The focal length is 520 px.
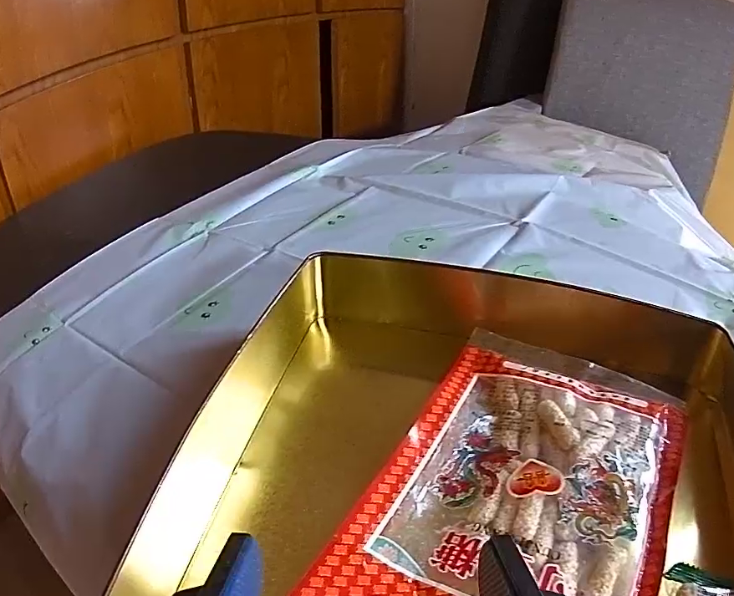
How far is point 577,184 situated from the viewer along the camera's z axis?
542mm

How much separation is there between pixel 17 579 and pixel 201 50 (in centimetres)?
100.1

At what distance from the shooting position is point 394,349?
32.3 centimetres

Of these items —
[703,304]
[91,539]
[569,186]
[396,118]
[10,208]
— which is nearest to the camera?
[91,539]

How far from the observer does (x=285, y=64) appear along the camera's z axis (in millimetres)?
1029

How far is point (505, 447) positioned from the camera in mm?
243

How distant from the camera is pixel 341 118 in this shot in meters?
1.246

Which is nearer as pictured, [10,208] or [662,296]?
[662,296]

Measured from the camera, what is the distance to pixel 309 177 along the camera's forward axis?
574mm

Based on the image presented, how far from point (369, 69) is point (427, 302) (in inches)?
44.79

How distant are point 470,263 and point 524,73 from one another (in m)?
0.841

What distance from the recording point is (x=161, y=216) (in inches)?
20.57

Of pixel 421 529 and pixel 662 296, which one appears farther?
pixel 662 296

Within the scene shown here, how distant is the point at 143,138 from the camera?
803 millimetres

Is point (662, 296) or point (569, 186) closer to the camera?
point (662, 296)

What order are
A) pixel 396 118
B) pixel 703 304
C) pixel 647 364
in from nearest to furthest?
1. pixel 647 364
2. pixel 703 304
3. pixel 396 118

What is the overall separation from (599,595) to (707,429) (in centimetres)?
15.1

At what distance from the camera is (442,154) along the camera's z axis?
25.44 inches

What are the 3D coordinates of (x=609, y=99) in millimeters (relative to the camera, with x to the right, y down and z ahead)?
(471, -419, 894)

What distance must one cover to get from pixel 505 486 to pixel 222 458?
0.137 m

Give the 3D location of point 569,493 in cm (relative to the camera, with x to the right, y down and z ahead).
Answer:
(9.3, 8.6, 20.9)

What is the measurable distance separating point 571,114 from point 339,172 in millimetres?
622

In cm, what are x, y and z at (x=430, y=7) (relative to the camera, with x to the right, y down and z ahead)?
(17.4, -84.0, 128.6)
